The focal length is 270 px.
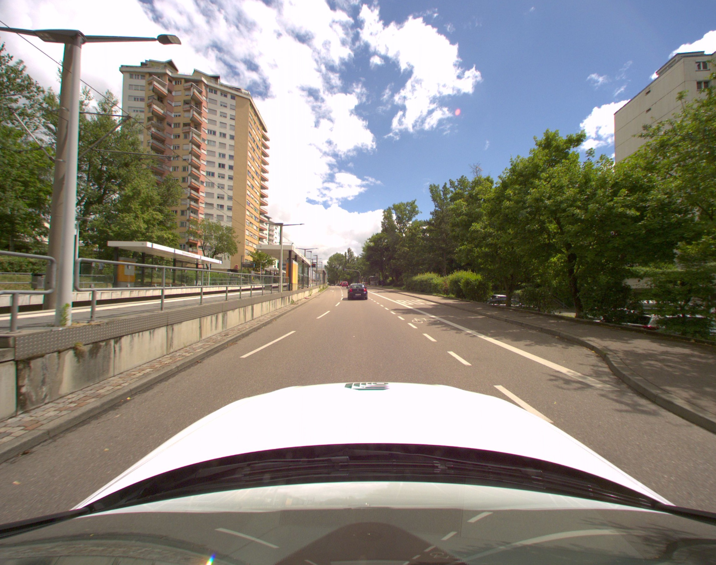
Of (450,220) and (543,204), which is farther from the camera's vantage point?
(450,220)

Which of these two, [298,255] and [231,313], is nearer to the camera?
[231,313]

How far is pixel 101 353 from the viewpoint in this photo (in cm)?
394

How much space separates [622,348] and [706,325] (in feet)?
10.1

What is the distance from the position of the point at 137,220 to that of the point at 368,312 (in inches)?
1133

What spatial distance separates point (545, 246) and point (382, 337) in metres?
7.60

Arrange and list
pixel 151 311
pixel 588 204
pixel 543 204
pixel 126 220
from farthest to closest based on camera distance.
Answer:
pixel 126 220, pixel 543 204, pixel 588 204, pixel 151 311

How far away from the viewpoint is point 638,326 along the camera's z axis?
26.4 ft

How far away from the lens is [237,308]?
883 cm

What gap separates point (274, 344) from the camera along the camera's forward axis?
262 inches

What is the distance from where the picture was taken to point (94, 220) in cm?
3018

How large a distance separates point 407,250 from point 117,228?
1317 inches

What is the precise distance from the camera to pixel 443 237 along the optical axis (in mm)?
35646

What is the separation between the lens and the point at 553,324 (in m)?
8.46

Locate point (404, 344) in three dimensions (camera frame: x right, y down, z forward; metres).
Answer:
(1.01, 1.53, 6.48)

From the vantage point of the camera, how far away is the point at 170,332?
5.45m

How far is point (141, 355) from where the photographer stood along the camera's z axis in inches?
184

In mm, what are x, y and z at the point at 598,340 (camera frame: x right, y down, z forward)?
(5442, 1361, 6182)

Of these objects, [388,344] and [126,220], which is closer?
[388,344]

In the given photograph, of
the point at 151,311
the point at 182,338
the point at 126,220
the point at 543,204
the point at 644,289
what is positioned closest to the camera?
the point at 151,311

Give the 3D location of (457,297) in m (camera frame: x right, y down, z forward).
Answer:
(7.43, 1.29, 21.19)

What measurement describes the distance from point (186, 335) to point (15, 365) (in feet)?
10.3

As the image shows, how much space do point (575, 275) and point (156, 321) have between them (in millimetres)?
12639
